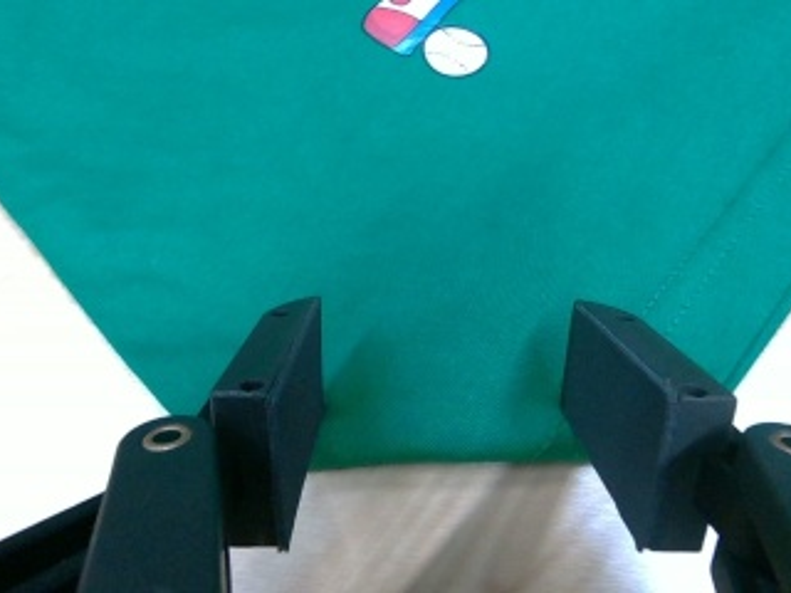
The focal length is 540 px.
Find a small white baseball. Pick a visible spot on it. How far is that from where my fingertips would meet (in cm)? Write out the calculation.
Where the fingertips would meet: at (439, 327), depth ≈ 11.2 cm
Small white baseball: at (453, 48), depth ≈ 14.9 cm
Ahead = object depth - fingertip depth = 14.9 - 11.2 = 3.7 cm
Right of the fingertips ≈ 0.8 cm
Down from the fingertips ≈ -7.6 cm
Straight-line distance = sqrt(ahead^2 + right^2 + down^2) = sqrt(3.7^2 + 0.8^2 + (-7.6)^2) = 8.5 cm
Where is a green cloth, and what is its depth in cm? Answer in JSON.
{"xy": [236, 164], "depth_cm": 12.6}
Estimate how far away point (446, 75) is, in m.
0.145
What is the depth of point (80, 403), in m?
0.113
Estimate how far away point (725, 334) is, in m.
0.096
